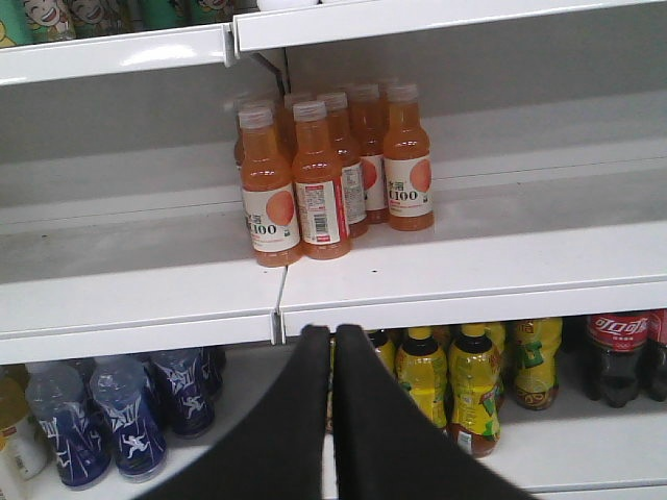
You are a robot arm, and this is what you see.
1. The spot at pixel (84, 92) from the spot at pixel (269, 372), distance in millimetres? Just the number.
564
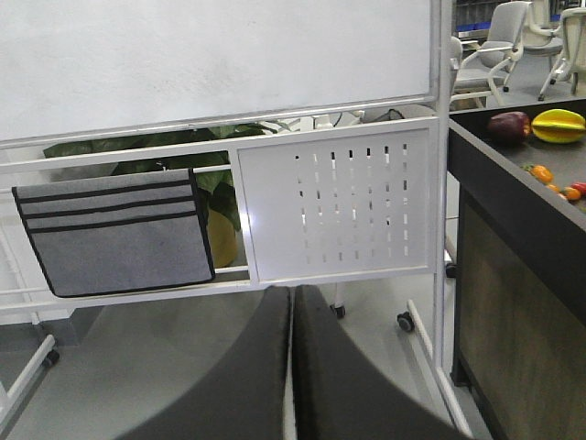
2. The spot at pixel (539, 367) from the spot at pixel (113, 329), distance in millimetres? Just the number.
1421
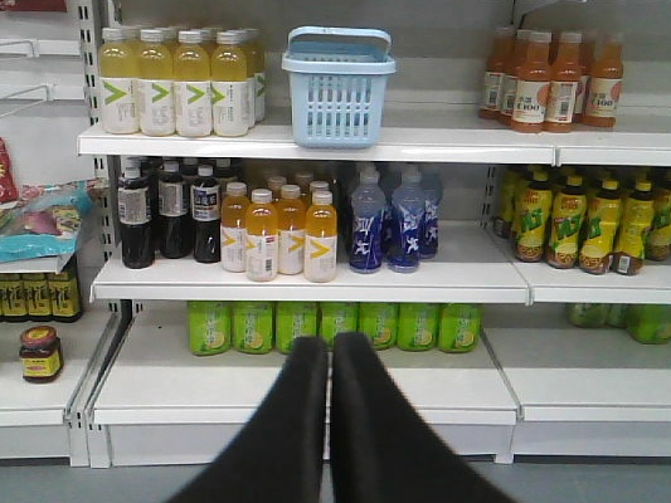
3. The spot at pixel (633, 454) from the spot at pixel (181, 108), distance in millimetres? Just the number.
1220
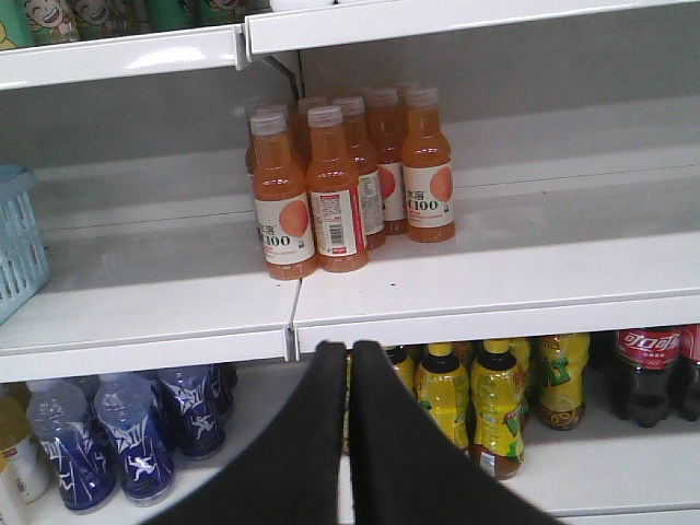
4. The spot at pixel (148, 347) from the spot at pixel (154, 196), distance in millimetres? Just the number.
370
